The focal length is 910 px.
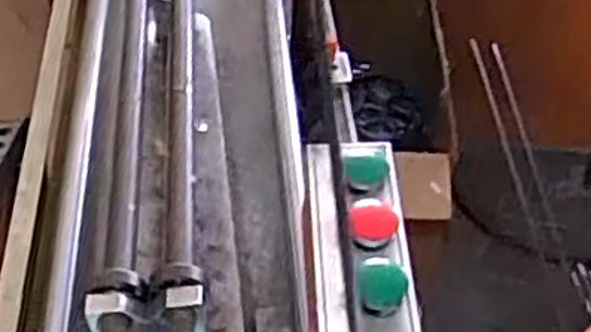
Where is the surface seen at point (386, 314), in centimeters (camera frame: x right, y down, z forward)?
(6.3, 10.4, 63.5)

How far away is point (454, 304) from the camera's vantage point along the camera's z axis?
63.63 inches

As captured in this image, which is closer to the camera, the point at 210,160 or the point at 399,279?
the point at 399,279

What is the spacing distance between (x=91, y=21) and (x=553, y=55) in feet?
2.718

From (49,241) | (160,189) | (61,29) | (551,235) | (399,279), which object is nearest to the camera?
(399,279)

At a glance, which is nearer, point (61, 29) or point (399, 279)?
point (399, 279)

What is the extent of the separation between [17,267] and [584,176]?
1262 mm

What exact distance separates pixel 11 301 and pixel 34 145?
240 millimetres

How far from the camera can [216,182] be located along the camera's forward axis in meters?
0.853

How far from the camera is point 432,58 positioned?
1.812 m

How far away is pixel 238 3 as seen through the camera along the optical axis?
4.167 ft

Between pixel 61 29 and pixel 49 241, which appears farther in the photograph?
pixel 61 29

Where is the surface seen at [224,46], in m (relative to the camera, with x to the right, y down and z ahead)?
(-0.099, -0.163, 1.246)

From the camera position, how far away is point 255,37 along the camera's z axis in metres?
1.250

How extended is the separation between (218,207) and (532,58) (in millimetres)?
948

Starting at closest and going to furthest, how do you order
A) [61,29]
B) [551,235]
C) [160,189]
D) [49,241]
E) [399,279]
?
[399,279], [160,189], [49,241], [61,29], [551,235]

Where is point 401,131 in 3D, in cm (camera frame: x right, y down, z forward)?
(20.8, -6.7, 181.0)

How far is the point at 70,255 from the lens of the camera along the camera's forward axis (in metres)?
0.939

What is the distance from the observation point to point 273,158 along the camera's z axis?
1.053 metres

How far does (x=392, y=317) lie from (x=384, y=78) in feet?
3.965

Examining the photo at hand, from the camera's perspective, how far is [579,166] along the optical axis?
5.995 feet

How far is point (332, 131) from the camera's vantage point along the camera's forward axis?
41.28 inches

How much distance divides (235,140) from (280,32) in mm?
149
